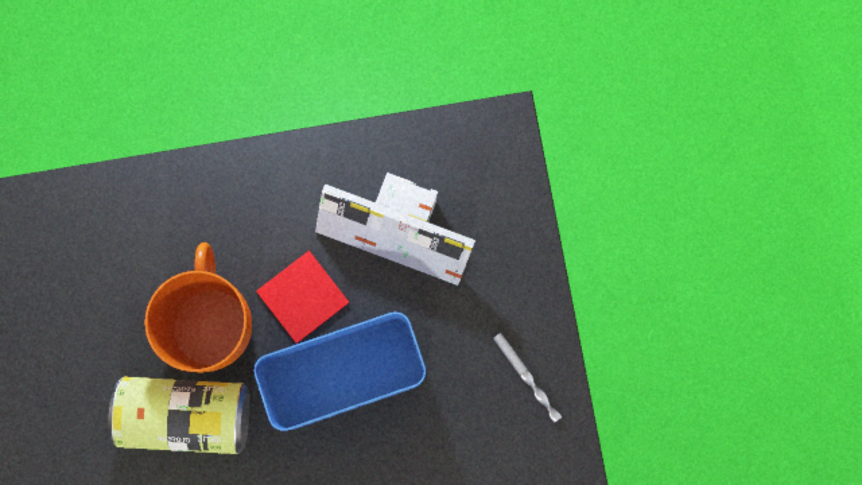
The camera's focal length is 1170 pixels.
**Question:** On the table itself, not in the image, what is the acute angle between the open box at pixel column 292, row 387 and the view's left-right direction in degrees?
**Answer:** 19

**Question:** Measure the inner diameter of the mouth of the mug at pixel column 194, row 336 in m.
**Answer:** 0.087

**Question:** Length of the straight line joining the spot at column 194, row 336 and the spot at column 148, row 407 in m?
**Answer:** 0.096

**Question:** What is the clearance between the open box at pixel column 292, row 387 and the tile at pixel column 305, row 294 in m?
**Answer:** 0.006

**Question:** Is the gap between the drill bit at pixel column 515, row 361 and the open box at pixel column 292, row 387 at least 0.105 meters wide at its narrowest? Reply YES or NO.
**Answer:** NO

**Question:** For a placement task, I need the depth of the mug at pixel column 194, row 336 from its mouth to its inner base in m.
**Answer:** 0.089

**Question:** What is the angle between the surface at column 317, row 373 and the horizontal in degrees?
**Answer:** 0

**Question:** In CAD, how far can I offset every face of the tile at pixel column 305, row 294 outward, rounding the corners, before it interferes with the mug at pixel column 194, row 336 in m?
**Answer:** 0.018

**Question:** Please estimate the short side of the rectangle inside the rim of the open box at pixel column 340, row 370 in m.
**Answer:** 0.069

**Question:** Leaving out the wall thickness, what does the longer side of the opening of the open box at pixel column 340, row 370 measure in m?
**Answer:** 0.149

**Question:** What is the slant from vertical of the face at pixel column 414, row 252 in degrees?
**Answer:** 26

